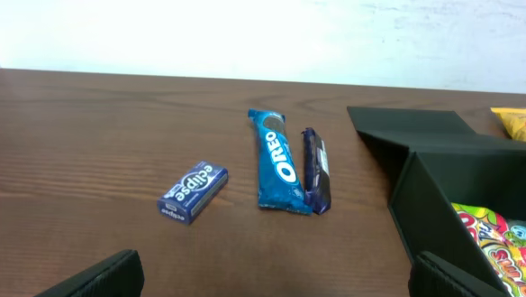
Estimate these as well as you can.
To put the small blue Eclipse gum packet @ (185, 199) on the opposite side of the blue Oreo packet @ (281, 193) in the camera's view, should it be moved right or left?
A) left B) right
Answer:
B
If this shot were displayed unmirrored, unlike a selfie preview, is the small blue Eclipse gum packet @ (185, 199) on the left or right of the blue Oreo packet @ (281, 193)?
A) left B) right
Answer:
A
